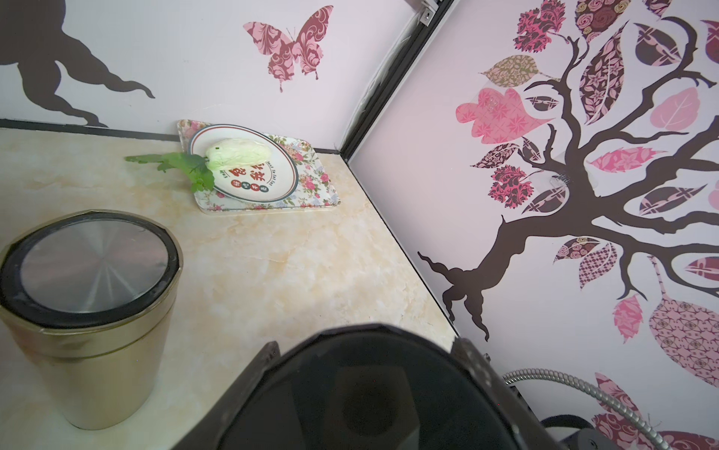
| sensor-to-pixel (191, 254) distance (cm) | 35.7 |
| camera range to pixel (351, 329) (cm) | 8.6 |
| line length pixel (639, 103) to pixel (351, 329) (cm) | 59.4 |
